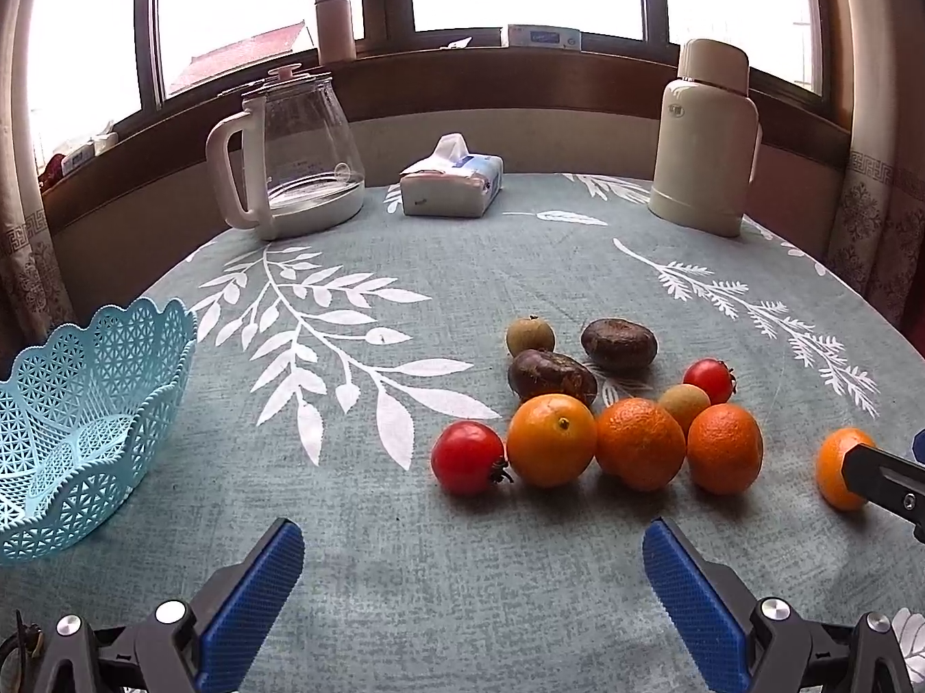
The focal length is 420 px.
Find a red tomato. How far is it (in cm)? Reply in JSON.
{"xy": [469, 454], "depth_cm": 15.9}
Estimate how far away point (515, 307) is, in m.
0.278
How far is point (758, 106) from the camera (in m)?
0.534
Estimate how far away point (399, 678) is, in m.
0.115
